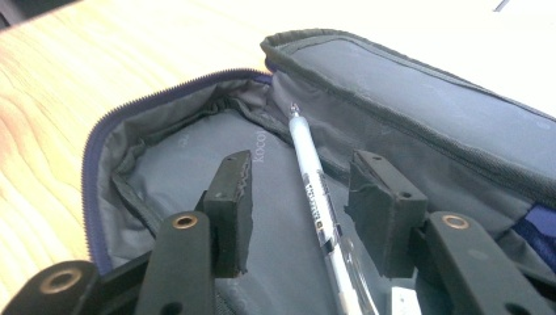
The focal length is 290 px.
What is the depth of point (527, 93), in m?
0.208
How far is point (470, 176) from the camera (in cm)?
12.6
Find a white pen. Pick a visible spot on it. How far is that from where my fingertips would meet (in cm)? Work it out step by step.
Where the fingertips would meet: at (300, 173), depth ≈ 11.2 cm
White pen: at (323, 213), depth ≈ 13.8 cm
Forward = object depth − fingertip depth = 13.8 − 11.2 = 2.6 cm
Right of the fingertips ≈ 1.3 cm
Down from the fingertips ≈ 2.1 cm
Distance = √(forward² + right² + down²) = √(2.6² + 1.3² + 2.1²) = 3.6 cm
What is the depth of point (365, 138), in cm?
16.2
